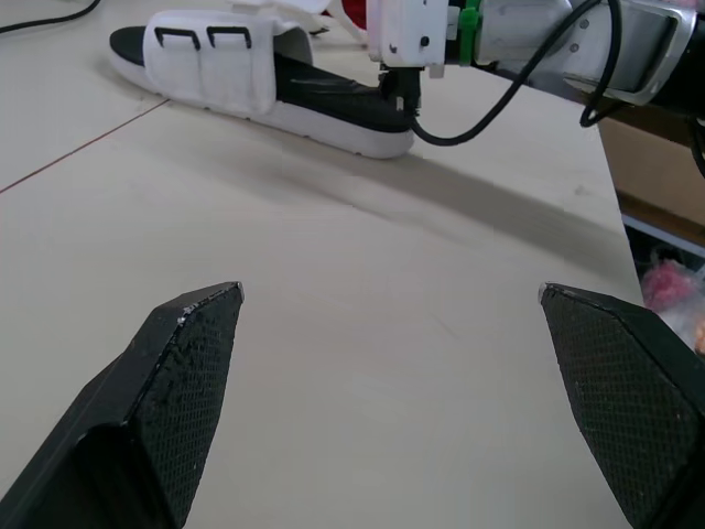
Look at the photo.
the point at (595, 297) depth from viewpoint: 8.5 centimeters
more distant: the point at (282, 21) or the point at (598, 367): The point at (282, 21)
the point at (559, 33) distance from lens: 27.3 centimeters
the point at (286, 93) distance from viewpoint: 34.1 centimeters
